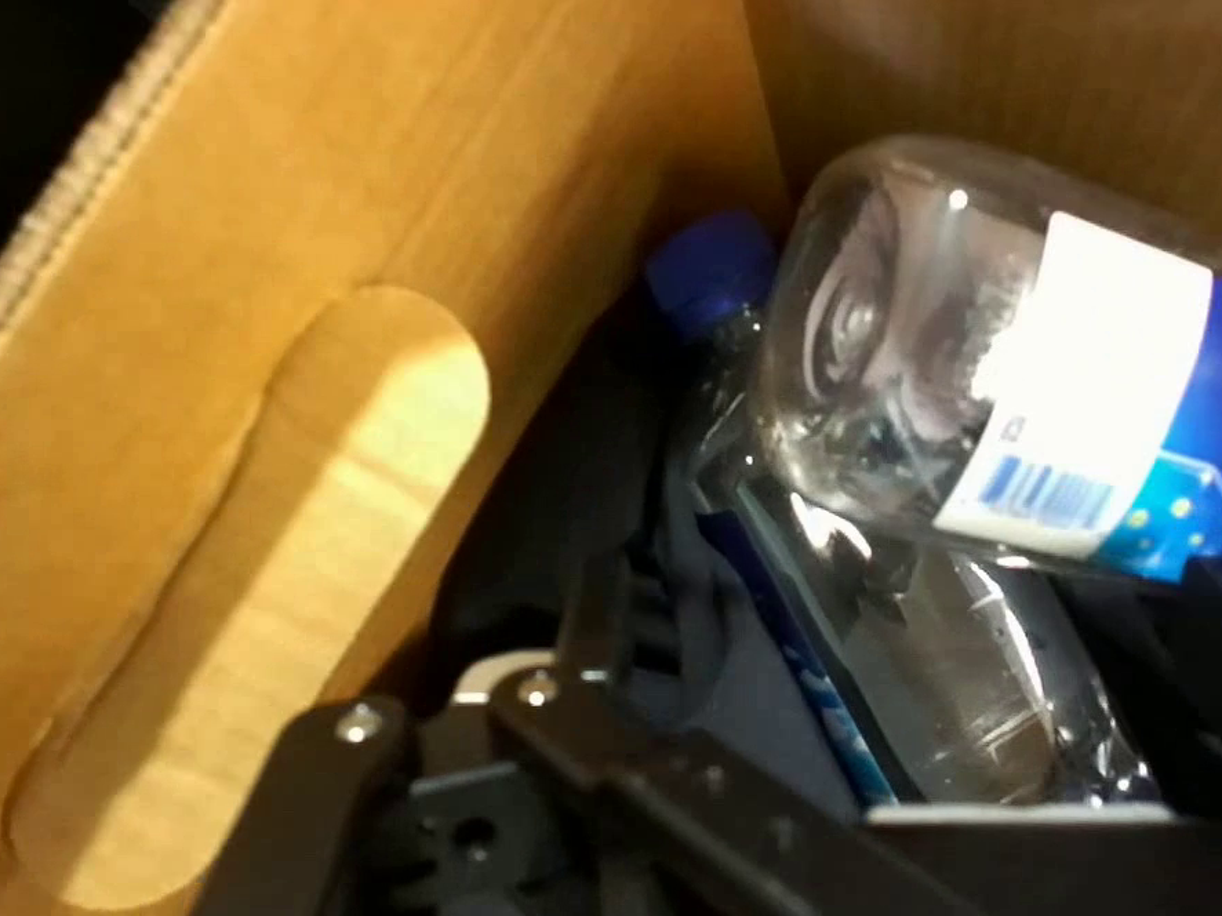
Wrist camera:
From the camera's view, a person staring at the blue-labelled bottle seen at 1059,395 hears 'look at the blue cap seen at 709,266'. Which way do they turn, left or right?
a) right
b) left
b
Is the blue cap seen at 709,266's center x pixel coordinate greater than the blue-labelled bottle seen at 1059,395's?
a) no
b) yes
a
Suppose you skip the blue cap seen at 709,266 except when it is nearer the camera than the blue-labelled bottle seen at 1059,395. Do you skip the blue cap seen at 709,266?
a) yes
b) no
a
